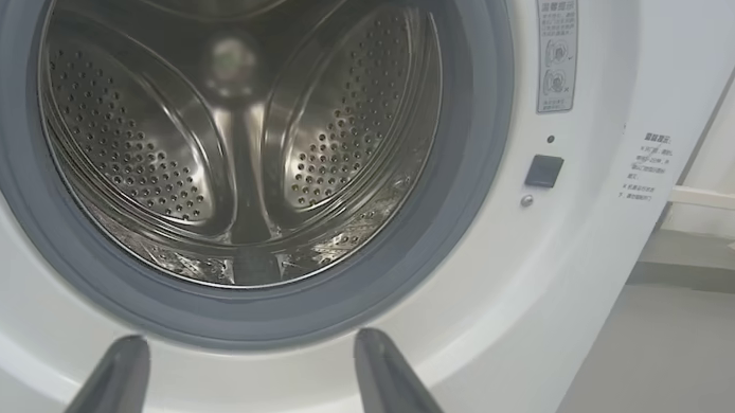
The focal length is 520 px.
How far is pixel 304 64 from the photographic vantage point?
672mm

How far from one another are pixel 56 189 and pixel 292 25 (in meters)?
0.403

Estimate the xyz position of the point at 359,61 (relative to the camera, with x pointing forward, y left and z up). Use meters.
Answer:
(0.682, 0.013, 0.174)

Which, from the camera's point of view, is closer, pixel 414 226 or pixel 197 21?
pixel 414 226

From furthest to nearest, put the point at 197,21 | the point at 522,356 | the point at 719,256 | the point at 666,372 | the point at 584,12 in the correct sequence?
the point at 719,256, the point at 666,372, the point at 197,21, the point at 522,356, the point at 584,12

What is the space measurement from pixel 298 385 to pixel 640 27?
33.8cm

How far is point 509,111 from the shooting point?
37.6cm

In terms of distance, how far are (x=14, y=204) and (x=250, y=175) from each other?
406 millimetres

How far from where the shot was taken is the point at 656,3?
357 mm

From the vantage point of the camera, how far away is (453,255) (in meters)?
0.413

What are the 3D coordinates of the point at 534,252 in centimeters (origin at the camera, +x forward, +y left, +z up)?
(42.5, -12.5, -3.7)

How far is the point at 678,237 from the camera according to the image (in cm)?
171.1

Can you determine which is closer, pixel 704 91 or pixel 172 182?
pixel 704 91

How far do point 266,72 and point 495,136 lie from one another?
0.372 meters

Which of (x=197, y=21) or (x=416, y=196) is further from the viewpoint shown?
(x=197, y=21)

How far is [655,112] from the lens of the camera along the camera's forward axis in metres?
0.386

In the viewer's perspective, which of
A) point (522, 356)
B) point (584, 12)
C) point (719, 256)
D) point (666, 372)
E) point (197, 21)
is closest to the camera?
point (584, 12)

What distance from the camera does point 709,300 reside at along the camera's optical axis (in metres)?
1.515

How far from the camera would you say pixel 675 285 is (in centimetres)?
155.1

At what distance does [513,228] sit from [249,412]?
0.255m

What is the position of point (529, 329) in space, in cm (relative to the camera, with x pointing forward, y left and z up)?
(43.4, -12.7, -10.0)

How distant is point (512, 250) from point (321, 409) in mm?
200

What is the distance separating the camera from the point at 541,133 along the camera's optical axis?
15.41 inches
